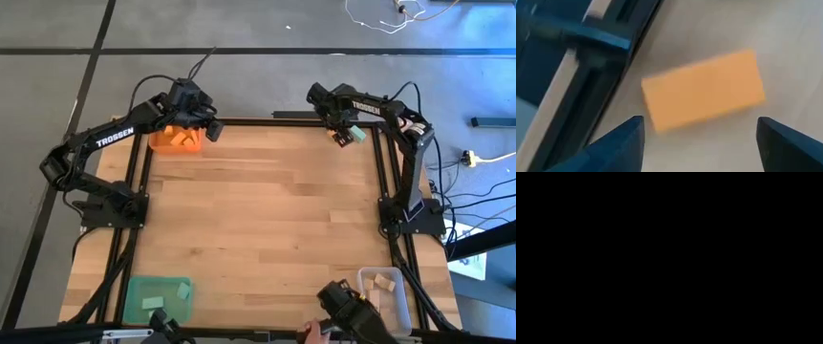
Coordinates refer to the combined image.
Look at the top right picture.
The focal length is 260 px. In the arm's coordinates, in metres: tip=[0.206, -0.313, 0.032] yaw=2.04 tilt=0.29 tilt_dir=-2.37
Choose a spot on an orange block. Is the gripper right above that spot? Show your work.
Orange block: at (703, 90)
Spot straight below the gripper: (704, 113)
Offset right in the image ≈ -0.001 m
Offset up in the image ≈ 0.012 m
Image right, in the arm's axes = (cos(yaw), sin(yaw)) = (cos(2.04), sin(2.04)) = (-0.452, 0.892)
Image up, in the arm's axes = (-sin(yaw), cos(yaw)) = (-0.892, -0.452)
Move = offset right × image right + offset up × image up = -0.001 × (-0.452, 0.892) + 0.012 × (-0.892, -0.452) = (-0.010, -0.006) m
Target = tip + move = (0.206, -0.313) + (-0.010, -0.006) = (0.196, -0.319) m
Distance to move = √((-0.010)² + (-0.006)²) = 0.012 m
Lined up (within 0.02 m)? 0.012 < 0.02, so yes
